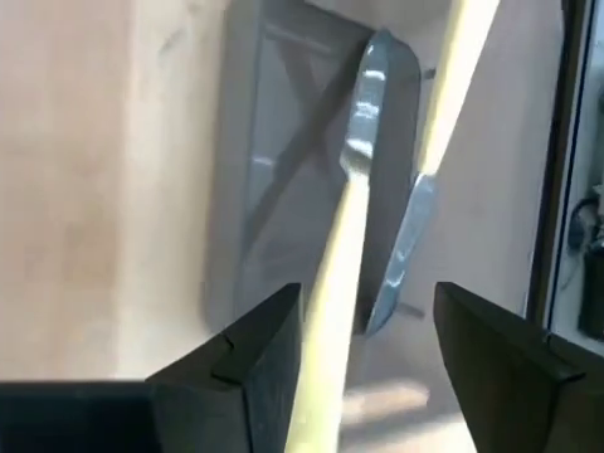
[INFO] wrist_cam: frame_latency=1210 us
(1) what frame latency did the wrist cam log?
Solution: The logged frame latency is 1210 us.
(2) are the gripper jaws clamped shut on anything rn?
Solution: No, the jaws are open
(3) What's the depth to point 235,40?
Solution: 18.6 cm
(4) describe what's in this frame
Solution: A wrist camera view shows two black gripper fingers over a grey tray, with two long yellow-handled, knife-like utensils with blue-grey ends, and a pale wooden surface on the left.
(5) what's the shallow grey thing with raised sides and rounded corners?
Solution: A grey tray or bin
